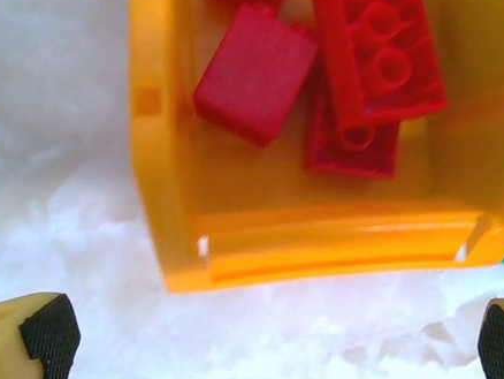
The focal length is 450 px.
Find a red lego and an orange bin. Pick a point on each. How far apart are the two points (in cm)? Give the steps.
Red lego: pixel (381, 63), depth: about 14.8 cm
Orange bin: pixel (238, 215), depth: about 15.0 cm
Offset across the image: about 6.8 cm
Depth offset = 15.0 - 14.8 = 0.2 cm
Distance = sqrt(offset across the image^2 + depth offset^2) = sqrt(6.8^2 + 0.2^2) = 6.8 cm
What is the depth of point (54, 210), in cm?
17.7
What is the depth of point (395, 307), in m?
0.190
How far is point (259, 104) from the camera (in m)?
0.155
